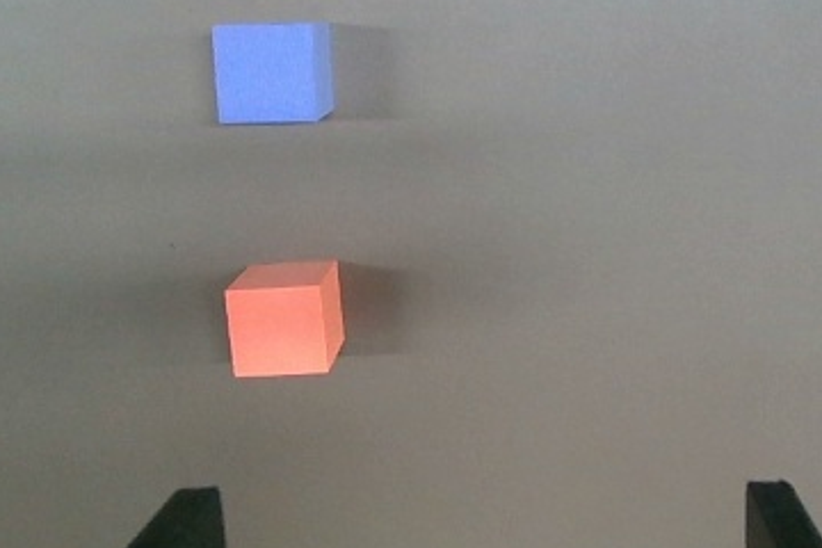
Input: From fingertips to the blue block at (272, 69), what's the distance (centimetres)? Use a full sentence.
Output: The separation between the fingertips and the blue block at (272, 69) measures 42.6 centimetres.
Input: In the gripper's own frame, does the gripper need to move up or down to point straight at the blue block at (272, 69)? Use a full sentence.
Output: To aim directly at the blue block at (272, 69), the end effector must shift, in its own frame, up.
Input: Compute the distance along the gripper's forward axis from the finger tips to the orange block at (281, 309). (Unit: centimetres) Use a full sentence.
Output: The forward offset of the orange block at (281, 309) from the gripper's fingertips along the gripper's pointing direction is 40.2 centimetres.
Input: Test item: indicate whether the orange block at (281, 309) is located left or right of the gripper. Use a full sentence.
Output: Relative to my fingers, the orange block at (281, 309) is on my left.
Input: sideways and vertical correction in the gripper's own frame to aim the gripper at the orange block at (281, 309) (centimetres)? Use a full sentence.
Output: The sideways and vertical offset from the gripper's axis to the orange block at (281, 309) is 15.5 centimetres to the left and 7.3 centimetres down.
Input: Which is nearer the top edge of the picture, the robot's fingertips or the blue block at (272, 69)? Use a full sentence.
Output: The blue block at (272, 69) is nearer the top of the picture than the robot's fingertips.
